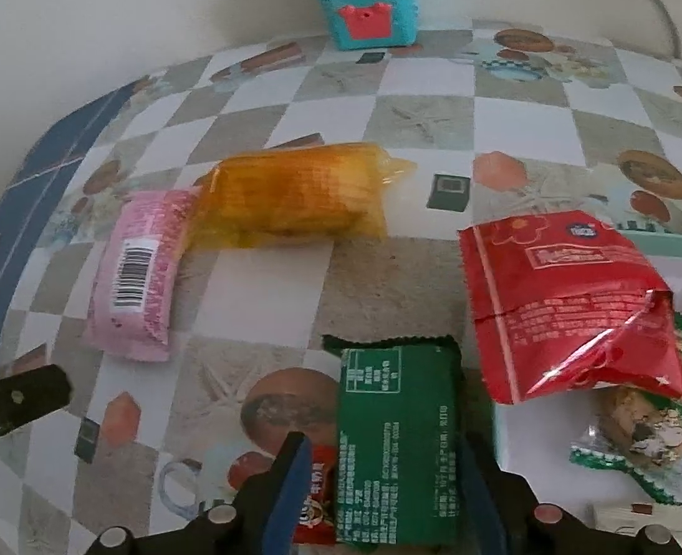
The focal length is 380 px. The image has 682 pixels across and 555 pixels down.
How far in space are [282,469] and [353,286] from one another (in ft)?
0.337

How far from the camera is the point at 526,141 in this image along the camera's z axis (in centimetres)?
19.8

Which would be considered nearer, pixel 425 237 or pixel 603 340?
pixel 603 340

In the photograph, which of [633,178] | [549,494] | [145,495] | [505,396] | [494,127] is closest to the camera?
[505,396]

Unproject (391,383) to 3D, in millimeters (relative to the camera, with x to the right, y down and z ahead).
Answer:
(16, 35, 123)

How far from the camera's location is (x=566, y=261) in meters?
0.097

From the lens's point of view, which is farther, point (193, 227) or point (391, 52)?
point (391, 52)

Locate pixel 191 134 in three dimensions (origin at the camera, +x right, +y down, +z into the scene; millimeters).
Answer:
(-124, -120, 284)

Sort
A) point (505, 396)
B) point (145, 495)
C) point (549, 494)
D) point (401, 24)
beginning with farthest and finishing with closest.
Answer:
point (401, 24), point (145, 495), point (549, 494), point (505, 396)

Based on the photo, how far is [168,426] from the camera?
16.3cm

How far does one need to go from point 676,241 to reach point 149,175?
338 millimetres

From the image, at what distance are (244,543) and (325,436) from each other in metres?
0.086

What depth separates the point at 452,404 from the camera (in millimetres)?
115

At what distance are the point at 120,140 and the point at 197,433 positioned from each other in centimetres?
31.8

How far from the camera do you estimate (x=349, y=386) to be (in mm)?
125

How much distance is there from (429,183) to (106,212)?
245mm

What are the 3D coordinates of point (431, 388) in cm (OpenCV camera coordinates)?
(3.0, 3.6, 11.9)

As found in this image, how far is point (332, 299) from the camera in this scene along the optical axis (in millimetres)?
174

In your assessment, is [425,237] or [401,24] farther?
[401,24]

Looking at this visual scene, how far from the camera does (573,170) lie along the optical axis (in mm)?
181

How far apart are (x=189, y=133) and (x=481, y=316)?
0.282 metres

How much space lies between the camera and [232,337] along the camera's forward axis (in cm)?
17.8

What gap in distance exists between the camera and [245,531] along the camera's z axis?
0.062 m
